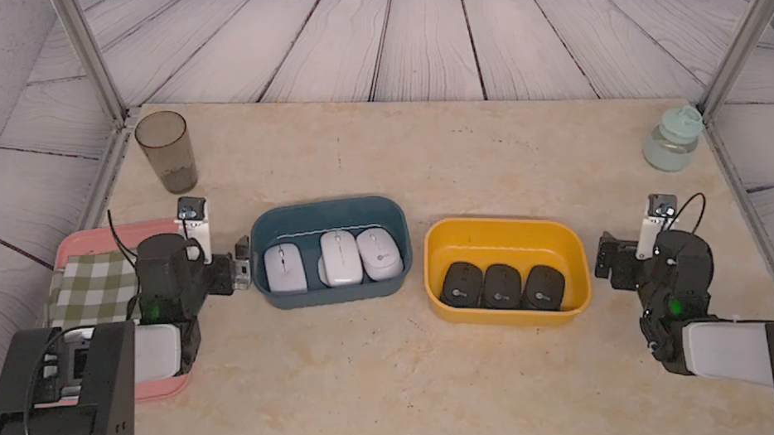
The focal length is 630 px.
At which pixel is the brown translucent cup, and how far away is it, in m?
(162, 134), 1.013 m
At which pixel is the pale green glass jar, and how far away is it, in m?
(668, 147), 1.091 m
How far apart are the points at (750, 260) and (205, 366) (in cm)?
88.0
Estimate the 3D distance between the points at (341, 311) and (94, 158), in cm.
59.7
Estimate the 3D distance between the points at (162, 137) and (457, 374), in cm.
59.1
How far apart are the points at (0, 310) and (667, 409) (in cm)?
94.8
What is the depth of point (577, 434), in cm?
84.0
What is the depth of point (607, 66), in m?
1.21
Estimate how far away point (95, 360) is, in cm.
49.1
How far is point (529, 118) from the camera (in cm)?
123.8
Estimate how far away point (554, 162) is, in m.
1.16
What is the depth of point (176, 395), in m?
0.87
